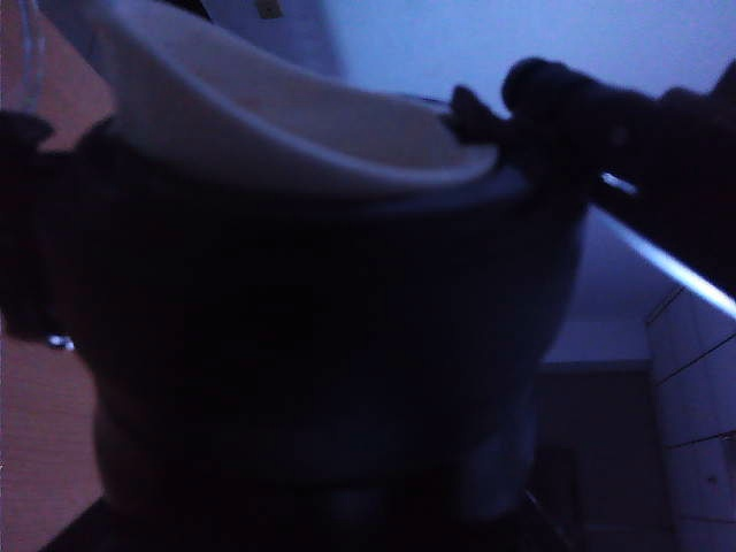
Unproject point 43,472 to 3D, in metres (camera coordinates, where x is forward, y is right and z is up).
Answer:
(0.368, -0.233, -0.139)

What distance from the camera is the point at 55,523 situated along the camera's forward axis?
376 millimetres

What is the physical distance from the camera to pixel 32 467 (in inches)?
14.16

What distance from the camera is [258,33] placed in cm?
215.9

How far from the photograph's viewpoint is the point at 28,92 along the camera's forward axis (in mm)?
379

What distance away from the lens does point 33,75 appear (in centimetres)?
38.6

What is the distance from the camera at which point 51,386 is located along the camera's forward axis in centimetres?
38.2

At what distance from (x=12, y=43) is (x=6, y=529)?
32.9 centimetres

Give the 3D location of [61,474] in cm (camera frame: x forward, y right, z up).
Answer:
(38.5, -23.0, -14.7)

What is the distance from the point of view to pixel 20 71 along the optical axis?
0.372 meters

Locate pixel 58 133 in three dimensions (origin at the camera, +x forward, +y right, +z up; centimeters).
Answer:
(40.6, -24.5, 10.9)

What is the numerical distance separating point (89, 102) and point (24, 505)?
12.40 inches

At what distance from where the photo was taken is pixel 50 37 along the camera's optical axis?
40.5 centimetres

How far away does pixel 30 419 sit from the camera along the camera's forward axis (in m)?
0.361
